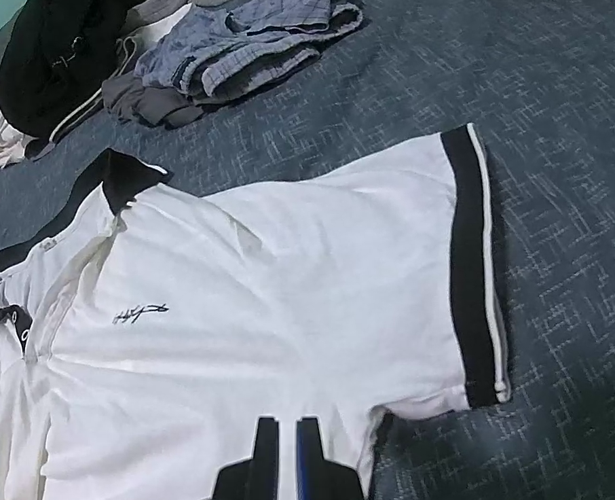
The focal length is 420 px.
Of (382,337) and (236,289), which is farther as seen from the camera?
(236,289)

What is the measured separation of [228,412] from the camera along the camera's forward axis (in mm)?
204

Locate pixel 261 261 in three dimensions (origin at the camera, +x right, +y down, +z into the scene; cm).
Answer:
(-2.6, 0.7, 23.9)

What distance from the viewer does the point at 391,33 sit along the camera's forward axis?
12.88 inches

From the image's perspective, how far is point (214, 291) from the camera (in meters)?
0.243

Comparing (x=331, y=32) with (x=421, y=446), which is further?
(x=331, y=32)

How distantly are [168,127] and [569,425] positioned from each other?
0.417 m

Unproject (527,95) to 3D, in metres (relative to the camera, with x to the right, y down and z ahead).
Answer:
(0.146, -0.108, 0.238)

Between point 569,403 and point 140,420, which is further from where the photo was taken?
point 140,420

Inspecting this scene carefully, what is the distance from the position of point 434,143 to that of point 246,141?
0.513 ft

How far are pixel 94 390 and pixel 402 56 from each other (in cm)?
33.7

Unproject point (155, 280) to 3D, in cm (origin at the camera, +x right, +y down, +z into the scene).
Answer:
(-10.2, 1.9, 26.9)

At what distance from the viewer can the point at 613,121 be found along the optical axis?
20.2 centimetres

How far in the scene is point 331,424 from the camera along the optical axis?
181 millimetres

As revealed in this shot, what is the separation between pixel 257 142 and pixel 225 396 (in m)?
0.195

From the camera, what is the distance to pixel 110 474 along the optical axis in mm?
213

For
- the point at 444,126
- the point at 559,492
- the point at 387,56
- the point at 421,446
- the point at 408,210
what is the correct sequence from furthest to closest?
the point at 387,56
the point at 444,126
the point at 408,210
the point at 421,446
the point at 559,492

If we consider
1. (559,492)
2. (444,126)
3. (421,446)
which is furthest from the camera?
(444,126)

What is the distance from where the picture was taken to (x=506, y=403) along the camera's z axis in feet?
0.532

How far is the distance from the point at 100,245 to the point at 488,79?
322mm

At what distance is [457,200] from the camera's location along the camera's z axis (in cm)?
20.4

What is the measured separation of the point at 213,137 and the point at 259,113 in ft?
0.150

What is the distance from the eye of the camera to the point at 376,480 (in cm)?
16.9
